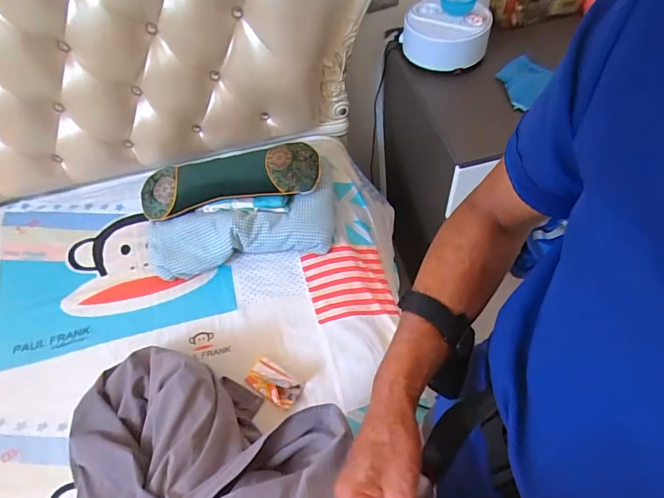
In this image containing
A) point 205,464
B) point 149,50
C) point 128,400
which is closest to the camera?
point 205,464

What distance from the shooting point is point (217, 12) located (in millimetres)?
920

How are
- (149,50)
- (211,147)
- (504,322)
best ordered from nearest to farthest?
1. (504,322)
2. (149,50)
3. (211,147)

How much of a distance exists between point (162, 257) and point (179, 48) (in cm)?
47.9

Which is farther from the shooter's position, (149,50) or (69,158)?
(69,158)

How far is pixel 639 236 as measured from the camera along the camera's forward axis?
0.764ft

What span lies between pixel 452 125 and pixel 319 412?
0.78 metres

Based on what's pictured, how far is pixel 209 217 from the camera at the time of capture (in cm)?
105.5

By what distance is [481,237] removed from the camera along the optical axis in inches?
16.38

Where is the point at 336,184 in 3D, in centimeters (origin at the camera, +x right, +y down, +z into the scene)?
(1.2, -17.2, 115.0)

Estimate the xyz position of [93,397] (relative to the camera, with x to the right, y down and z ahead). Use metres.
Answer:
(-0.440, 0.274, 0.798)

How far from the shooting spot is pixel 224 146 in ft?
4.00

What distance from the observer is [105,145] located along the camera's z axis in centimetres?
109.9

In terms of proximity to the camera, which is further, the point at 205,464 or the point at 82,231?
the point at 82,231

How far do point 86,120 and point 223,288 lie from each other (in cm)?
50.8

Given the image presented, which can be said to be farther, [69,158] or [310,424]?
[69,158]

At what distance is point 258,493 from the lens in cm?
53.6

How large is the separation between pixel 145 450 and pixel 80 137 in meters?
0.74

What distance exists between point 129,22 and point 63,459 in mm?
876

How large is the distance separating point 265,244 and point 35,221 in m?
0.61

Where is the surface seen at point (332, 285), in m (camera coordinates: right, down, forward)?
(0.001, 0.087, 1.014)

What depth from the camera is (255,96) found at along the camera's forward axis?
1.14m

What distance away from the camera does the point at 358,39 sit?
111.2cm
